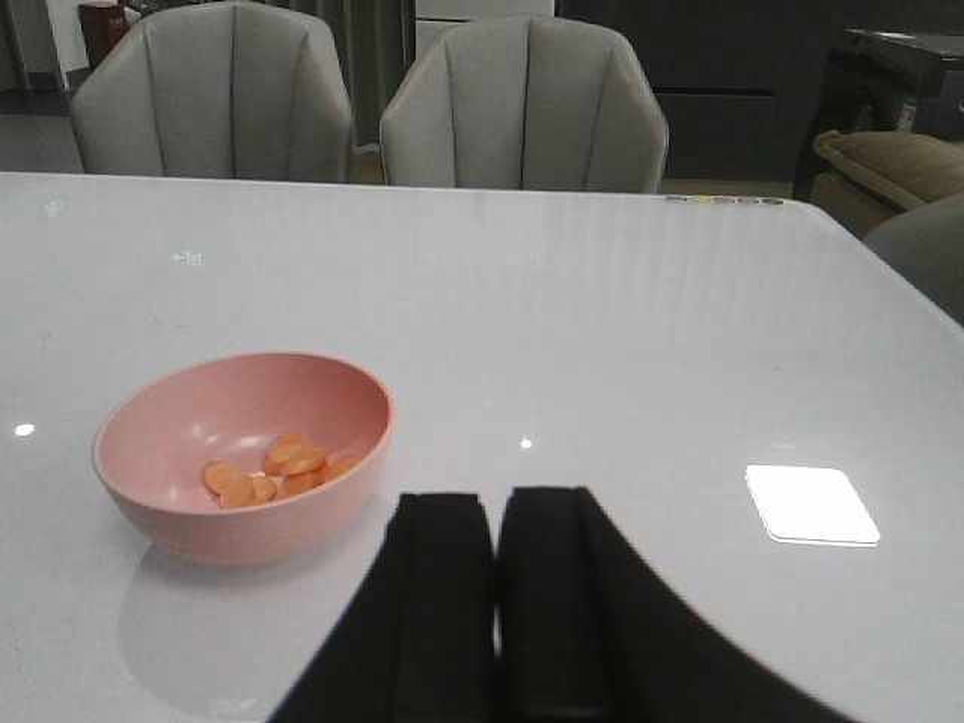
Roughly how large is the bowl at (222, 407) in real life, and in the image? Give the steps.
Physical size ≈ 12.5 cm
Edges: (94, 458), (384, 458)
Apparent size = 384 - 94 = 290 px
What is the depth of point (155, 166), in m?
1.332
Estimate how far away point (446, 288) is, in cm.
63.7
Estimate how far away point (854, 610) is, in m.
0.334
